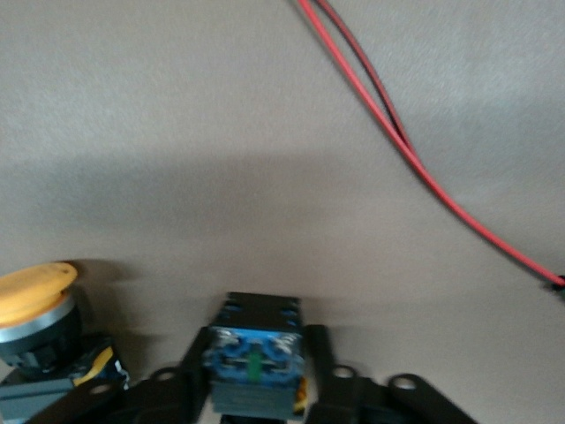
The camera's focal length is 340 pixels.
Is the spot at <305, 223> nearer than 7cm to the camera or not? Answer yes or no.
no

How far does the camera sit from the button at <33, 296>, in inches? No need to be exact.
5in

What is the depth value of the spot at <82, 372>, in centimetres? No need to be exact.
14cm

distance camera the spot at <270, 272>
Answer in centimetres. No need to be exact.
15cm

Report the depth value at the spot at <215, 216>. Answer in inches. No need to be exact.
6in

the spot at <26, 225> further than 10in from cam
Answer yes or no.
no

